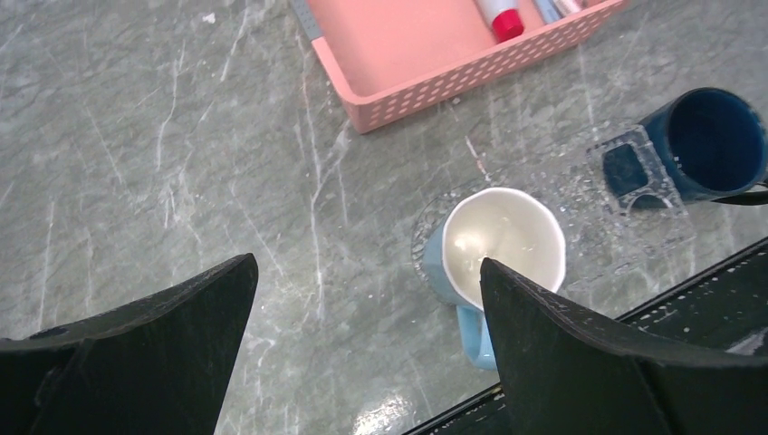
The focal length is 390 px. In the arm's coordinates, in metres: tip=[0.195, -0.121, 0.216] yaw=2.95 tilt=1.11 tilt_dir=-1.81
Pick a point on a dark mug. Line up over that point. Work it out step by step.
Dark mug: pixel (705, 130)
Spot straight below the gripper: (355, 288)
Error right in the image ≈ 0.306 m
Error up in the image ≈ 0.139 m
Image right, in the arm's axes = (cos(yaw), sin(yaw)) = (cos(2.95), sin(2.95)) = (-0.982, 0.190)
Image up, in the arm's axes = (-sin(yaw), cos(yaw)) = (-0.190, -0.982)
Move = error right * image right + error up * image up = 0.306 * (-0.982, 0.190) + 0.139 * (-0.190, -0.982) = (-0.327, -0.078) m
New position = tip + move = (0.195, -0.121) + (-0.327, -0.078) = (-0.132, -0.199) m
Length of the move = sqrt((-0.327)^2 + (-0.078)^2) = 0.336 m
Already lined up (within 0.02 m)? 0.336 >= 0.02, so no
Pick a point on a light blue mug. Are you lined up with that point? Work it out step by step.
Light blue mug: pixel (500, 226)
Spot straight below the gripper: (355, 288)
Error right in the image ≈ 0.112 m
Error up in the image ≈ 0.047 m
Image right, in the arm's axes = (cos(yaw), sin(yaw)) = (cos(2.95), sin(2.95)) = (-0.982, 0.190)
Image up, in the arm's axes = (-sin(yaw), cos(yaw)) = (-0.190, -0.982)
Move = error right * image right + error up * image up = 0.112 * (-0.982, 0.190) + 0.047 * (-0.190, -0.982) = (-0.119, -0.025) m
New position = tip + move = (0.195, -0.121) + (-0.119, -0.025) = (0.076, -0.146) m
Length of the move = sqrt((-0.119)^2 + (-0.025)^2) = 0.122 m
Lined up (within 0.02 m)? 0.122 >= 0.02, so no
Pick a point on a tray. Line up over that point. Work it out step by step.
Tray: pixel (407, 52)
Spot straight below the gripper: (355, 288)
Error right in the image ≈ 0.047 m
Error up in the image ≈ 0.235 m
Image right, in the arm's axes = (cos(yaw), sin(yaw)) = (cos(2.95), sin(2.95)) = (-0.982, 0.190)
Image up, in the arm's axes = (-sin(yaw), cos(yaw)) = (-0.190, -0.982)
Move = error right * image right + error up * image up = 0.047 * (-0.982, 0.190) + 0.235 * (-0.190, -0.982) = (-0.091, -0.222) m
New position = tip + move = (0.195, -0.121) + (-0.091, -0.222) = (0.104, -0.343) m
Length of the move = sqrt((-0.091)^2 + (-0.222)^2) = 0.240 m
Already lined up (within 0.02 m)? 0.240 >= 0.02, so no
